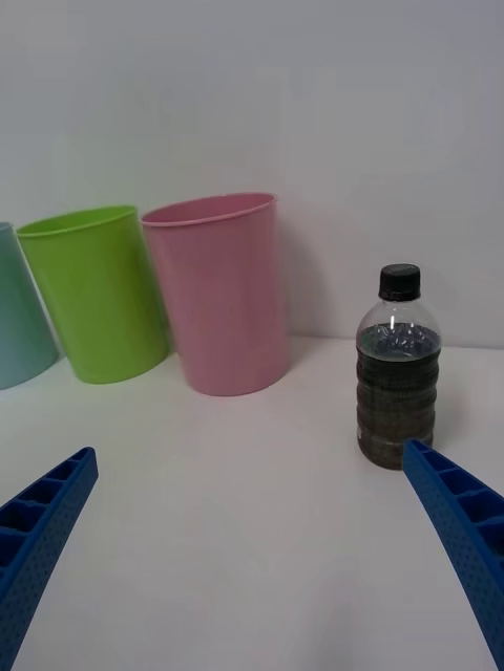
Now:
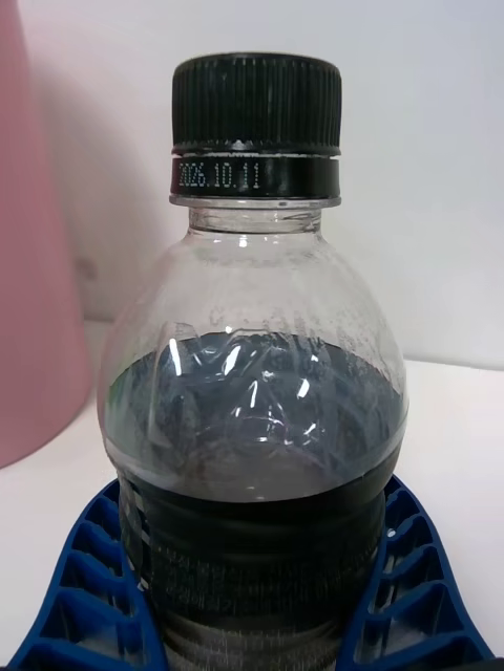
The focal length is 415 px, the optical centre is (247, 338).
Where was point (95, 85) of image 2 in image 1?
[297, 216]
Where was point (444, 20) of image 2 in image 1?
[466, 171]
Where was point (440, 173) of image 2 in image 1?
[480, 238]
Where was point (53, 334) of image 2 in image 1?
[281, 330]
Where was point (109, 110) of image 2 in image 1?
[303, 226]
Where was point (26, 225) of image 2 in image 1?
[277, 280]
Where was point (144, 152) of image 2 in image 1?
[319, 243]
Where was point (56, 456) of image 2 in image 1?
[280, 389]
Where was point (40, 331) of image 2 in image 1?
[277, 327]
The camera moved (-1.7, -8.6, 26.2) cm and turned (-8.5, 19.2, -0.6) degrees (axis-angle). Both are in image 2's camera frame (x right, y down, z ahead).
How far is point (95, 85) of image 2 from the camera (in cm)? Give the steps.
Same point in image 1: (297, 216)
Lens distortion: too large to triangulate
Depth by eye ≈ 25.8 cm
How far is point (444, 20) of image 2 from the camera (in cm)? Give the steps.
Same point in image 1: (466, 171)
Lens distortion: too large to triangulate
Depth by eye ≈ 21.7 cm
